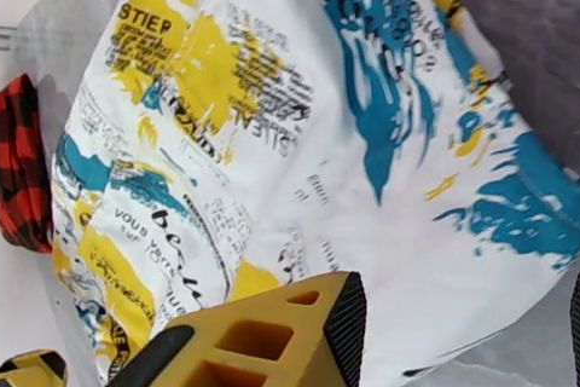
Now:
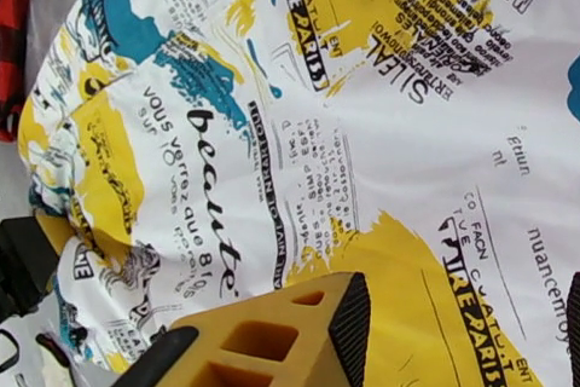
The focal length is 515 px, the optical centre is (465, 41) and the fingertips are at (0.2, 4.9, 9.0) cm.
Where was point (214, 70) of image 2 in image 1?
[152, 179]
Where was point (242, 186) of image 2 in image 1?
[205, 261]
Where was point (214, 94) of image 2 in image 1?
[160, 197]
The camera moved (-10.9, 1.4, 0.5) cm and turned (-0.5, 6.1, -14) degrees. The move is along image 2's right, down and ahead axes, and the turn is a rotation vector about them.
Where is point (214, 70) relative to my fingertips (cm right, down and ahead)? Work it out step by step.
Match in image 1: (152, 179)
Lens distortion: too large to triangulate
Estimated depth ≈ 22.1 cm
Right of the camera ≈ -11.9 cm
Down from the camera ≈ 1.4 cm
Offset = (right, down, depth) - fingertips = (-11.9, 1.4, 22.1) - (0.2, 4.9, 9.0) = (-12.1, -3.5, 13.1) cm
Would the fingertips close on that exact spot? no
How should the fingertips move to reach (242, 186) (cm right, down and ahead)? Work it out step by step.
Match in image 1: (205, 261)
Lens distortion: too large to triangulate
Estimated depth ≈ 21.8 cm
Right of the camera ≈ -10.6 cm
Down from the camera ≈ 6.9 cm
Offset = (right, down, depth) - fingertips = (-10.6, 6.9, 21.8) - (0.2, 4.9, 9.0) = (-10.8, 2.0, 12.8) cm
Would the fingertips close on that exact spot? no
